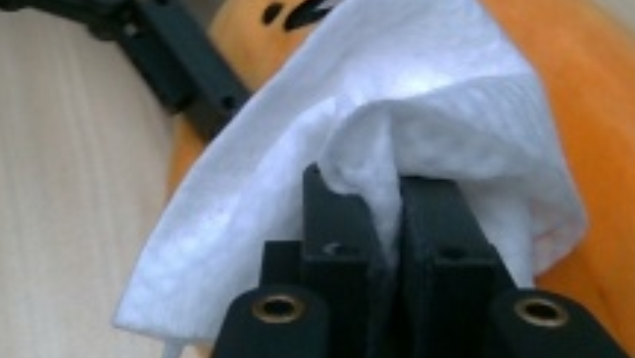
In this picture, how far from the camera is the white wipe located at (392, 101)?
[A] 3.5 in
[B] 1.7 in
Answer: A
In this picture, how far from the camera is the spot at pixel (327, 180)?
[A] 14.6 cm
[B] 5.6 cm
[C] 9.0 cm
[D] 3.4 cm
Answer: C
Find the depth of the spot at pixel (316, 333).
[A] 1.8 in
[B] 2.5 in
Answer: B
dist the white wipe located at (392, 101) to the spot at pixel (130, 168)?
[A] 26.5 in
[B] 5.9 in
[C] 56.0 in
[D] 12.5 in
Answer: B
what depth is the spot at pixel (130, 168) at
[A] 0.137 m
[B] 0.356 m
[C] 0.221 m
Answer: C
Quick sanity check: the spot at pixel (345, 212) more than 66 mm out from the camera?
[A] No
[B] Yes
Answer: B
